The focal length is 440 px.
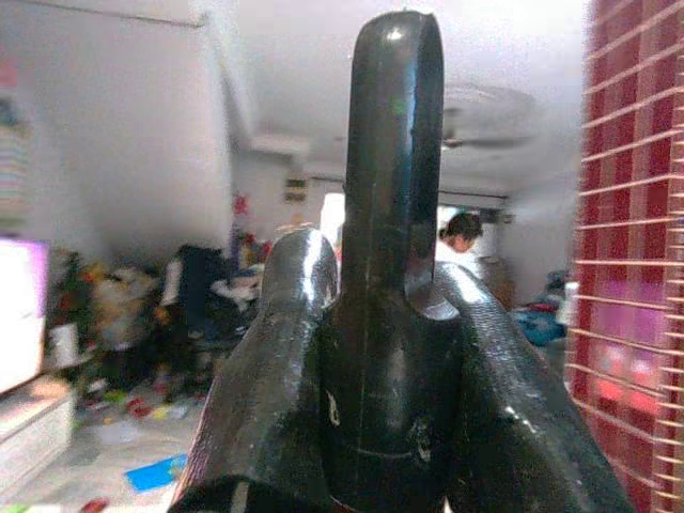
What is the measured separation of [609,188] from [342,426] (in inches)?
27.79

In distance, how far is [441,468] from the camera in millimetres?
63

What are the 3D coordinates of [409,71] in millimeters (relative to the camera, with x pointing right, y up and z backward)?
(9, 27, -65)

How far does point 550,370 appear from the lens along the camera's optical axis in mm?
58

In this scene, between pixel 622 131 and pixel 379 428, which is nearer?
pixel 379 428

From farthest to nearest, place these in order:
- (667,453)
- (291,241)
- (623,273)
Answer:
(623,273) → (667,453) → (291,241)

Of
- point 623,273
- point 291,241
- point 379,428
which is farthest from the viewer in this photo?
point 623,273

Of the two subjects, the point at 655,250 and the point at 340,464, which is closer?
the point at 340,464

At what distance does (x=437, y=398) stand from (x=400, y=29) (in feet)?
0.177

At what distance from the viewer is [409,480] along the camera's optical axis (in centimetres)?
6.3

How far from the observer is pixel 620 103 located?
0.651 metres

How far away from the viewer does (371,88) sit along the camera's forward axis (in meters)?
0.065

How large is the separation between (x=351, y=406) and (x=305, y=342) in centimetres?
1.1

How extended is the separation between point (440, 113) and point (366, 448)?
0.169 ft

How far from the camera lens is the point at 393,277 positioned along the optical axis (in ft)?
0.210

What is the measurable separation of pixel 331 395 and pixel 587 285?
26.49 inches

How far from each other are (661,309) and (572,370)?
0.579 feet

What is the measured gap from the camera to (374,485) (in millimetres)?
63

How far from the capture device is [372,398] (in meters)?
0.063

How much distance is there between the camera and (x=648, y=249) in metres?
0.544

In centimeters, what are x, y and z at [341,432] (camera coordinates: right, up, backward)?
(-0.1, -2.6, -6.4)

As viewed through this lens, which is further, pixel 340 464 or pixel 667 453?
pixel 667 453

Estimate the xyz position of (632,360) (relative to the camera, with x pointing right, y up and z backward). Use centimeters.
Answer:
(34.8, -12.7, -53.4)
